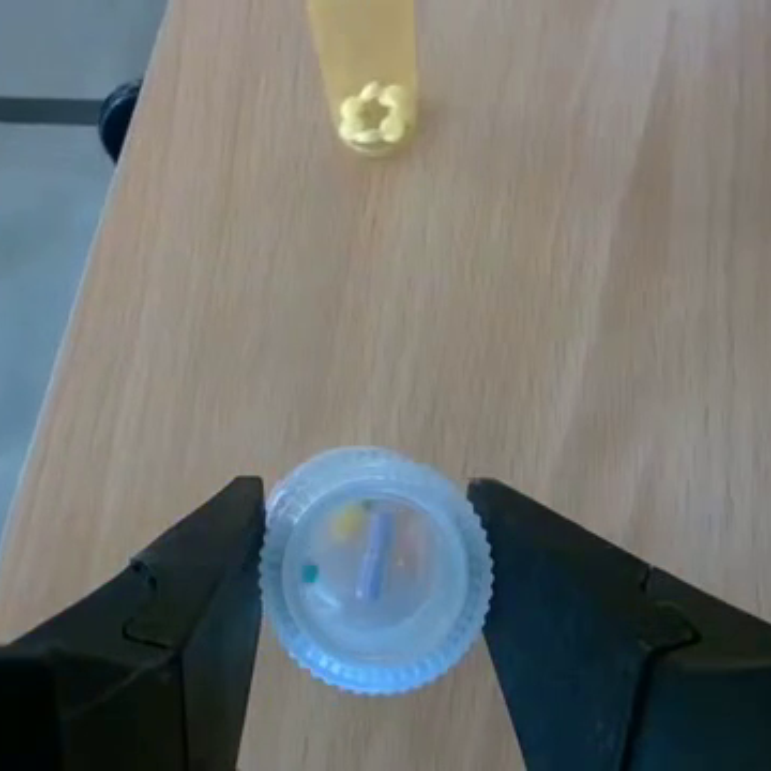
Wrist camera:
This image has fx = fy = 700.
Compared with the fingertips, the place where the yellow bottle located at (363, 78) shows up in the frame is higher.
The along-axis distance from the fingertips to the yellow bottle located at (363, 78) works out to 7.6 centimetres.
